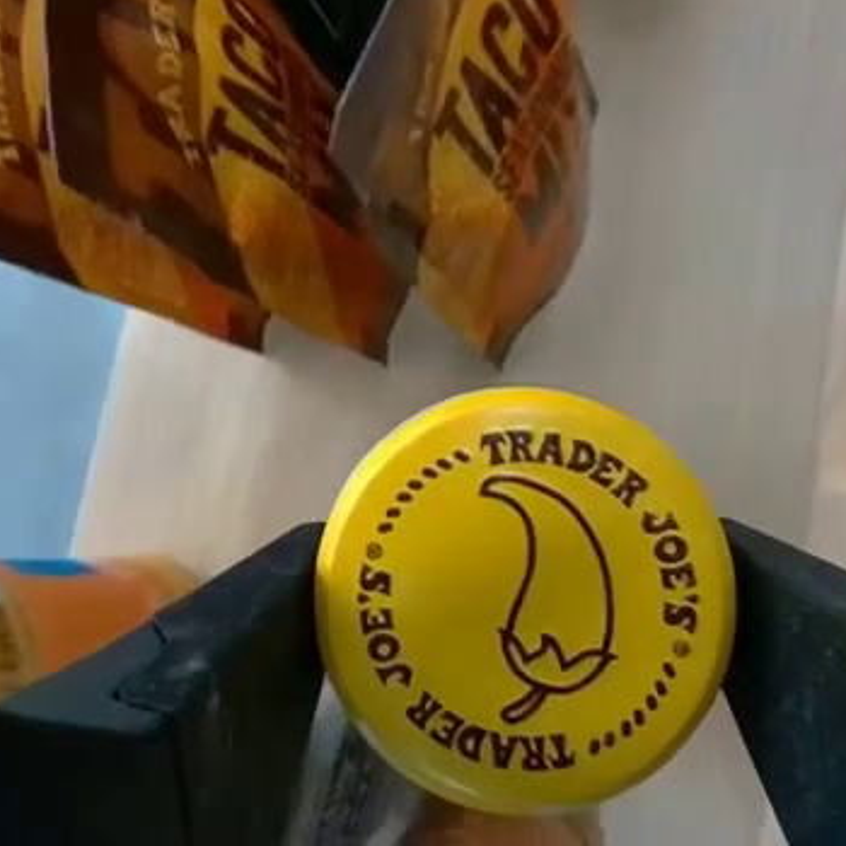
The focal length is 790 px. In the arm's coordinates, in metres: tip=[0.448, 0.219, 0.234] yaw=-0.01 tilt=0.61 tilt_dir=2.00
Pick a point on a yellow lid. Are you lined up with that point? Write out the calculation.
Yellow lid: pixel (520, 598)
Going straight down, the gripper lands at: (521, 553)
Error right in the picture ≈ 0.004 m
Error up in the picture ≈ -0.006 m
Picture right, in the arm's axes = (cos(yaw), sin(yaw)) = (cos(-0.01), sin(-0.01)) = (1.000, -0.010)
Picture up, in the arm's axes = (-sin(yaw), cos(yaw)) = (0.010, 1.000)
Move = error right × picture right + error up × picture up = 0.004 × (1.000, -0.010) + (-0.006) × (0.010, 1.000) = (0.004, -0.006) m
New position = tip + move = (0.448, 0.219) + (0.004, -0.006) = (0.452, 0.213) m
Distance to move = √(0.004² + (-0.006)²) = 0.007 m
Lined up (within 0.02 m)? 0.007 < 0.02, so yes
